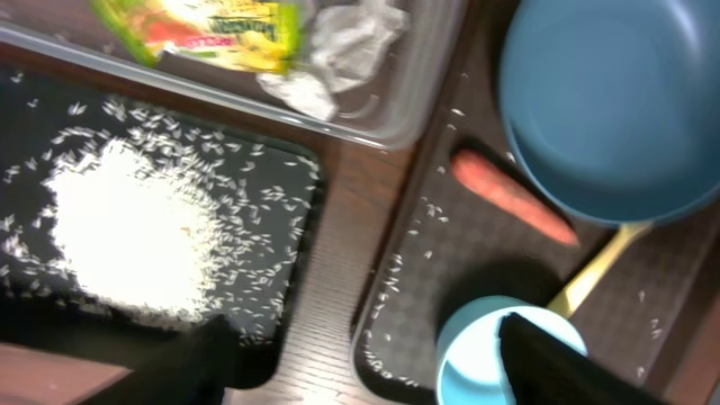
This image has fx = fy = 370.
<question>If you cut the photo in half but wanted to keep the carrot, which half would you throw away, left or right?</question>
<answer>left</answer>
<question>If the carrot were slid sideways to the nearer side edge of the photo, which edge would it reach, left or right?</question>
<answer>right</answer>
